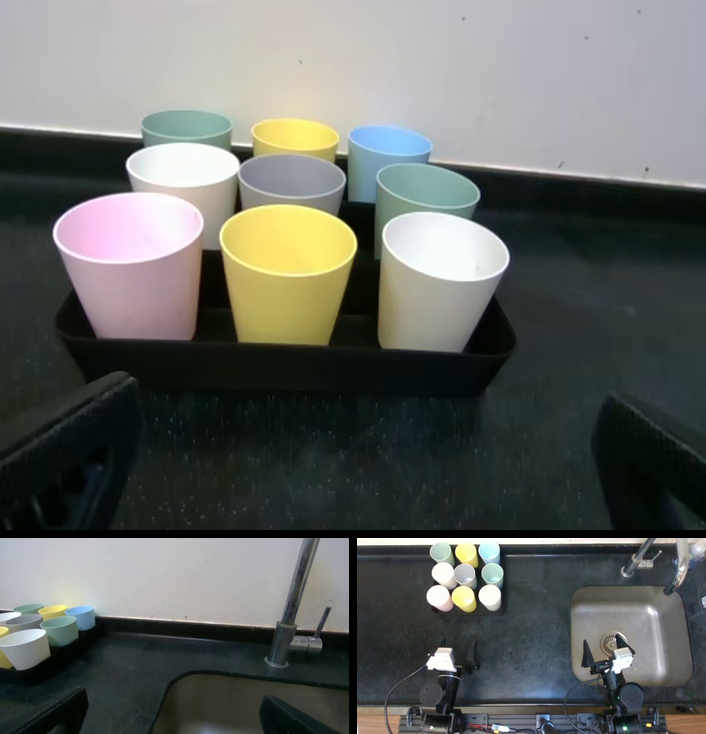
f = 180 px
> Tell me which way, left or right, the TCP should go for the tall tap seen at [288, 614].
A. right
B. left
A. right
